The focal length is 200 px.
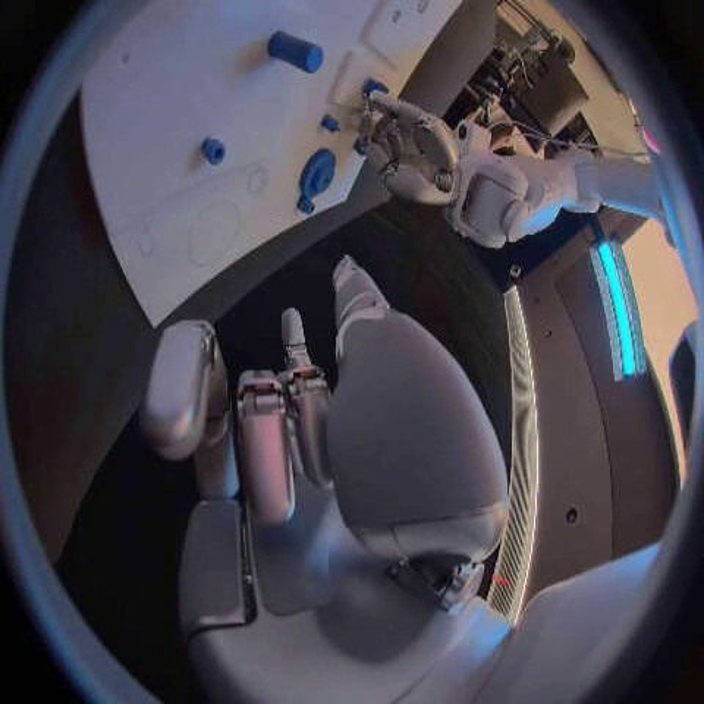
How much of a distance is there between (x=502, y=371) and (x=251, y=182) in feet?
6.39

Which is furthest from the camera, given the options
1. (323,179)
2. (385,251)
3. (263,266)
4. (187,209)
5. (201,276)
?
(385,251)

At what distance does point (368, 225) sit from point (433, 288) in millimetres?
570

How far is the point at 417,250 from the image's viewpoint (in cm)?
137.5

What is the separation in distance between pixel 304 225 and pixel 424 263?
128.1 centimetres

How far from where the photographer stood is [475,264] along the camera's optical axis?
1.94m

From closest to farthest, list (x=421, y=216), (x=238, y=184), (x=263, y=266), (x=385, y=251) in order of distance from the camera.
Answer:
(x=238, y=184) → (x=263, y=266) → (x=385, y=251) → (x=421, y=216)

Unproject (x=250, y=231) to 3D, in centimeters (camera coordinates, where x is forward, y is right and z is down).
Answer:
(20.3, -11.6, -11.7)

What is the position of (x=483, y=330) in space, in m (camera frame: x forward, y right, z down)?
(1.461, 1.182, -0.151)

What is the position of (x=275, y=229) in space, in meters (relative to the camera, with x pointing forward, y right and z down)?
(0.246, -0.101, -0.139)

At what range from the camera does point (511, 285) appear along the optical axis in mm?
2064

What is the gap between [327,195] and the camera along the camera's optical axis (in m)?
0.30

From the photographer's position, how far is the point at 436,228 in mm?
1720

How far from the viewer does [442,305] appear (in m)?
1.27

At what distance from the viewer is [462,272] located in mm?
1650

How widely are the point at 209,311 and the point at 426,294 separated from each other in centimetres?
125.6

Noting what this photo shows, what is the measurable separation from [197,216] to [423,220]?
195.8 cm

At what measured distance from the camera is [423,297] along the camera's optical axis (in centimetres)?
120.1

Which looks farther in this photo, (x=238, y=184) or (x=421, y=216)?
(x=421, y=216)

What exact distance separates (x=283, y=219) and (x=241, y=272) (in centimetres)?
8.6

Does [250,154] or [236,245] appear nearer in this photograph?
[250,154]

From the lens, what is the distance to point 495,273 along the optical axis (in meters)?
2.12

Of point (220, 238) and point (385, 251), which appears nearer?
point (220, 238)
